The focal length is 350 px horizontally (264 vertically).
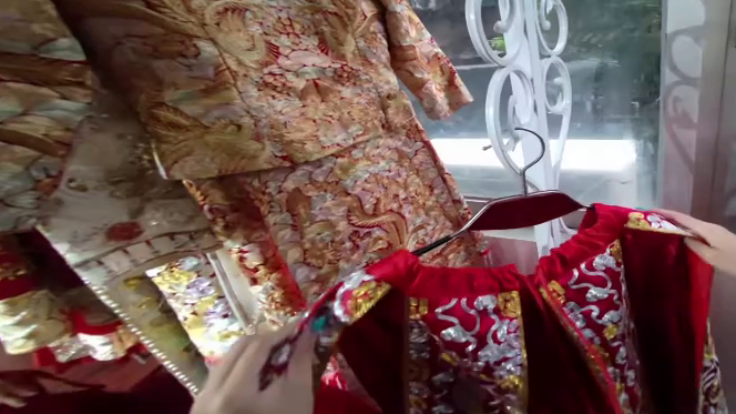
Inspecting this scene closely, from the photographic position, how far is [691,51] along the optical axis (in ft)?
1.161

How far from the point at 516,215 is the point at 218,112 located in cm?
34.1

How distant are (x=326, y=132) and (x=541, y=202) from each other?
12.30 inches

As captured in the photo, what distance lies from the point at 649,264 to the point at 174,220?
1.920ft

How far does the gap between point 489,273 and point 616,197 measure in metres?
0.468

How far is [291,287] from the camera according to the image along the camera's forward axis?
1.895 feet

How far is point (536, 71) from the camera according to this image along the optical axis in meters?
0.296

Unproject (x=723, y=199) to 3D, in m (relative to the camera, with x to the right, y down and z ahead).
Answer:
(0.618, 0.011, 0.480)

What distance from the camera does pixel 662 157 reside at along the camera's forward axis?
0.507 metres

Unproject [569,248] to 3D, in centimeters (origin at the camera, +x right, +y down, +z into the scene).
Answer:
(20.3, 6.6, 35.1)

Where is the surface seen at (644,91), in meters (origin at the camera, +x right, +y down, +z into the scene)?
(0.446, -0.246, 0.455)

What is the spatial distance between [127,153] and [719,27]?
0.770 meters

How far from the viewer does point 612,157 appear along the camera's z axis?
3.357ft

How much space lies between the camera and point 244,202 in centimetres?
52.9

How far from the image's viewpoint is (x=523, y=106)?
0.308 m

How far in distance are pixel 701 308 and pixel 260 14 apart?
706 millimetres

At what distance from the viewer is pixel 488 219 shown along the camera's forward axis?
0.337m

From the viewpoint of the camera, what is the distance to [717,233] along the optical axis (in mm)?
300
